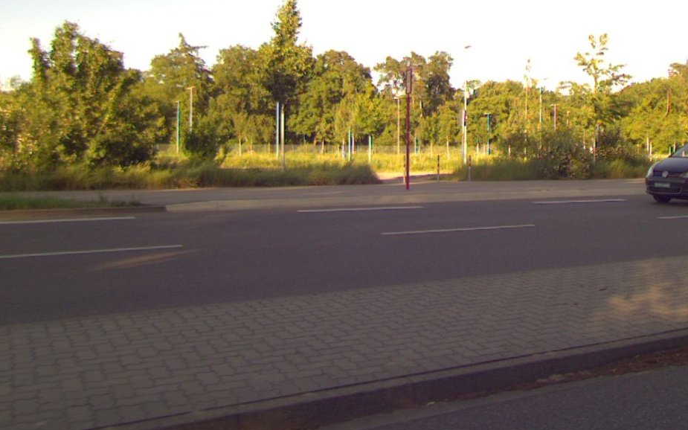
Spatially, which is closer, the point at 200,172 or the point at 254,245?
the point at 254,245

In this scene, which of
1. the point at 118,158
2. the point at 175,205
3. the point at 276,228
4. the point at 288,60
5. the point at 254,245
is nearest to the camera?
the point at 254,245

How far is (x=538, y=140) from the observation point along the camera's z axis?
31844mm

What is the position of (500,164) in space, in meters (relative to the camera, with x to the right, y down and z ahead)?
(6.24, -1.89, 28.53)

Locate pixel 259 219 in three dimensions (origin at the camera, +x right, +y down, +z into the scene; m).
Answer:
(-1.27, 0.05, 11.58)

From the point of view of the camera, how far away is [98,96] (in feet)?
72.9

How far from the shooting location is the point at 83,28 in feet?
71.5

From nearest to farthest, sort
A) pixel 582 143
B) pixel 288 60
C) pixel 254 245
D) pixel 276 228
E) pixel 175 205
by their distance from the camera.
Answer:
pixel 254 245, pixel 276 228, pixel 175 205, pixel 288 60, pixel 582 143

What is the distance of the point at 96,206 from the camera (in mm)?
13378

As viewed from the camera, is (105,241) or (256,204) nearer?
(105,241)

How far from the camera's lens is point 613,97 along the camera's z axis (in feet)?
105

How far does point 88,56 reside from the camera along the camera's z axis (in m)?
21.4

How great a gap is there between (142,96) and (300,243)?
625 inches

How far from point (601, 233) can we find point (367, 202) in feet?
17.0

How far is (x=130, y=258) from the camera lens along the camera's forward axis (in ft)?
27.3

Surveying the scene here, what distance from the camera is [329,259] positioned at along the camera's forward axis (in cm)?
828

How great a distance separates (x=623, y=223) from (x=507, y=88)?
45.1 m

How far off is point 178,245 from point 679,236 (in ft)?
22.0

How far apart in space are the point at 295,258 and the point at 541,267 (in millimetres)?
2770

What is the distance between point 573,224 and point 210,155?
13939mm

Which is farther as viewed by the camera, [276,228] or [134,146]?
[134,146]

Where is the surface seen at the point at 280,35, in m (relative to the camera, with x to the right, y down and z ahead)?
(-2.17, -5.91, 25.01)

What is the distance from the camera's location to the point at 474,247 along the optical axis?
9.05 meters
